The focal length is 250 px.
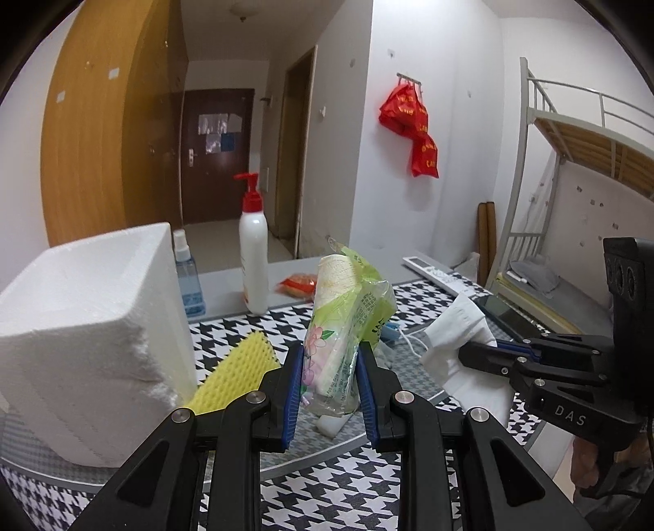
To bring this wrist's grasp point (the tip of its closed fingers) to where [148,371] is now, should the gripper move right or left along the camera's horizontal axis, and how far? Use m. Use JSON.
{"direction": "left", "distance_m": 0.098}

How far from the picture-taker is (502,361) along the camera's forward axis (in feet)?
0.43

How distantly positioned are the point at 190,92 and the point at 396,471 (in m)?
4.12

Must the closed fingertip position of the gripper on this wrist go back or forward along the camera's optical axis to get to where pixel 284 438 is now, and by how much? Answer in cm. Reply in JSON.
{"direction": "back", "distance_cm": 6.5}

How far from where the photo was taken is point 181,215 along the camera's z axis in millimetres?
3164

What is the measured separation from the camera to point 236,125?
2927mm

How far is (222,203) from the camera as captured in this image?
3.40 m

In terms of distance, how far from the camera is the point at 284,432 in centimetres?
6.8

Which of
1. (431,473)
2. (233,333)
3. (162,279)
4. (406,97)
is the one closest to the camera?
(431,473)

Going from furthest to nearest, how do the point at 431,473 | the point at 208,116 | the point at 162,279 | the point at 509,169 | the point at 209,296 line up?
1. the point at 208,116
2. the point at 509,169
3. the point at 209,296
4. the point at 162,279
5. the point at 431,473

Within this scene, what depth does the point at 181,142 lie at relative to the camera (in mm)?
2678

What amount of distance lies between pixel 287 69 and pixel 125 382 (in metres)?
3.09

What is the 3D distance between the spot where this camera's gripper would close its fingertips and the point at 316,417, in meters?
0.13

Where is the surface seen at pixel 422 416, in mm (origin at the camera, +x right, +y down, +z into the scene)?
(29, 42, 67)

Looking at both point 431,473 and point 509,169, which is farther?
point 509,169

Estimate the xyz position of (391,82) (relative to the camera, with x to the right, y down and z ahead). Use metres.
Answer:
(0.368, -1.185, 1.093)

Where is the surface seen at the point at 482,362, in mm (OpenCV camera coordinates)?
(106, 55, 145)

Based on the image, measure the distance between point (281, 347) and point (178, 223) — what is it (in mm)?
3388

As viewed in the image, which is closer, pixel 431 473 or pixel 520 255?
pixel 431 473

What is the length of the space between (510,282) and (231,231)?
307.6cm

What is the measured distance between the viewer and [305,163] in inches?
75.79

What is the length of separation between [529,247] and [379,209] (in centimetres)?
128.4

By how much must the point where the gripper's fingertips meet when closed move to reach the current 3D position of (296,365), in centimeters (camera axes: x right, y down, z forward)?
(-1.3, -0.1, -3.1)

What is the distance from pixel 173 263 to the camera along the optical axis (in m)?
0.22

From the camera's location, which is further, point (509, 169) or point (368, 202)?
point (509, 169)

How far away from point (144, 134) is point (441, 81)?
2.05 metres

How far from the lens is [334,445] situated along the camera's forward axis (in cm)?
19.5
